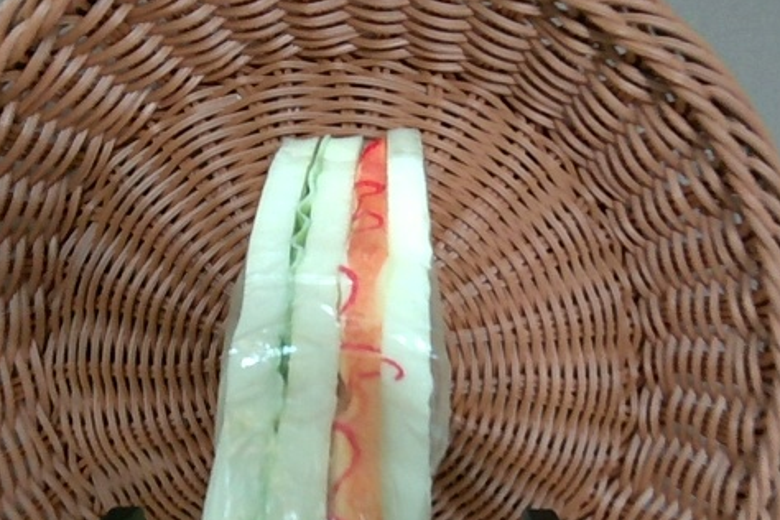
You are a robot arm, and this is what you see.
Input: If the photo is cropped starting at the upper edge, would the sandwich near column 333, row 423 be removed before the basket weave near column 645, row 325?
Output: no
Input: When swapping the basket weave near column 645, row 325 and the sandwich near column 333, row 423, which object travels toward the right of the frame: the sandwich near column 333, row 423 or the basket weave near column 645, row 325?
Output: the sandwich
Input: If the photo were cut along a vertical line running between the basket weave near column 645, row 325 and the sandwich near column 333, row 423, which piece would hold the basket weave near column 645, row 325, the right or left one?
Output: right
Input: Under the convention that brightness falls off with distance from the lens in a depth image, which object shows up more dimly, the sandwich near column 333, row 423 or the basket weave near column 645, row 325?
Output: the basket weave
